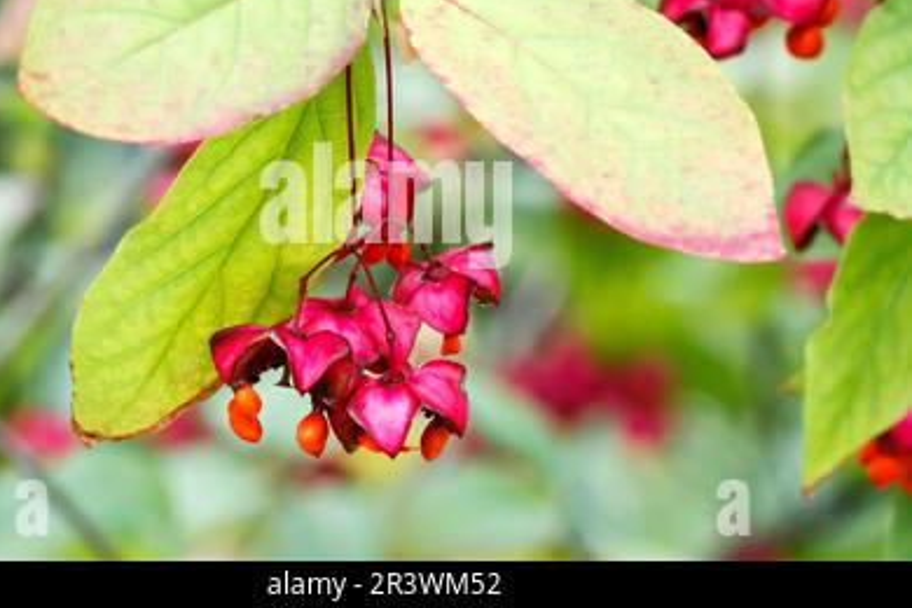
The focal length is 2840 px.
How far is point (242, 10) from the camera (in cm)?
32.3
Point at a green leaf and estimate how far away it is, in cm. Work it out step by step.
Location: (204, 265)
Endpoints: (83, 429), (368, 59)
Size in the image = √((368 − 83)² + (429 − 59)²) = 467 px
Actual size ≈ 5.9 cm
Distance = focal length × actual size ÷ size in the image = 2840 × 5.9 ÷ 467 = 35.9 cm
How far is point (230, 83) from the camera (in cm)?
31.3
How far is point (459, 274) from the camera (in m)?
0.36
